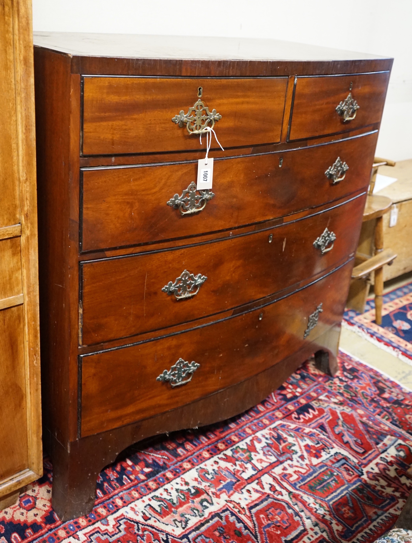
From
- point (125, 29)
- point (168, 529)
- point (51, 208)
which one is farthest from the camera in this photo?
point (125, 29)

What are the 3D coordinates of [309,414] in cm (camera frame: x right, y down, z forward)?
(39, 54, 208)

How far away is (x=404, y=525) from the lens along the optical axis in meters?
1.17

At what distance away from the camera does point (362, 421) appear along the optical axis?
6.81 ft

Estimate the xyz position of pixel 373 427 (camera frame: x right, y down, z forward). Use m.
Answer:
(0.62, 0.58, 2.05)

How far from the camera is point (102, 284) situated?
130 cm

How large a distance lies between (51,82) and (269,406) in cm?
142

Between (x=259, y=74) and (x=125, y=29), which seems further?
(x=125, y=29)

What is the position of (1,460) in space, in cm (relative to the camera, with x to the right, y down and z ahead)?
(-54, 49, 145)

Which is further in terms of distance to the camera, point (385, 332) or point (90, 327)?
point (385, 332)

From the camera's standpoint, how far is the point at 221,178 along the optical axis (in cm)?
139

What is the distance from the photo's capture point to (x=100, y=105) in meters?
1.13

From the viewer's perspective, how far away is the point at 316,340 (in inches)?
83.1

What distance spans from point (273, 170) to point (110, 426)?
83 cm

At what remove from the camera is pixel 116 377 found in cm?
144

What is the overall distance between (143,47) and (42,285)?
2.15 feet

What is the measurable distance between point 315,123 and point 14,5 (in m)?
0.84

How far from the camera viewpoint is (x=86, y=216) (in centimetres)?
121

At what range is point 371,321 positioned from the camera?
275 centimetres

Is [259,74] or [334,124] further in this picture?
[334,124]

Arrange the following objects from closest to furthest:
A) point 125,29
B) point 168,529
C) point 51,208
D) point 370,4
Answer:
point 51,208
point 168,529
point 125,29
point 370,4

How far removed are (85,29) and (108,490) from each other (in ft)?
4.68

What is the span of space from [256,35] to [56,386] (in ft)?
5.27
